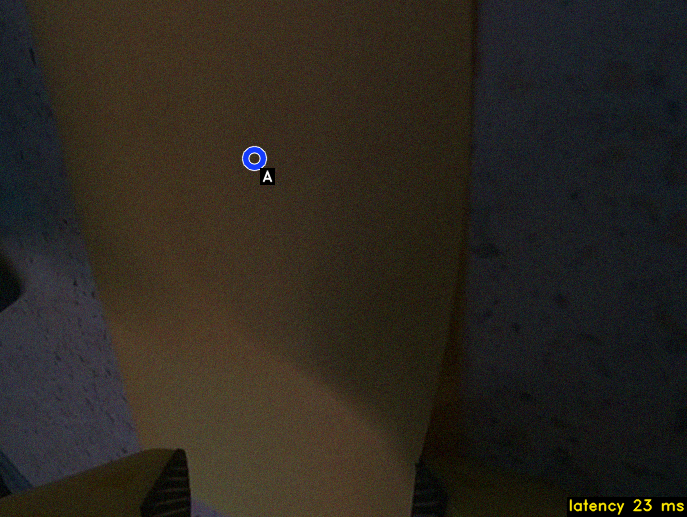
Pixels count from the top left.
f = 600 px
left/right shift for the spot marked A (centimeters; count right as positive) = -0.6
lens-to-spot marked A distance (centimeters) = 8.9
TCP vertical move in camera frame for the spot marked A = up
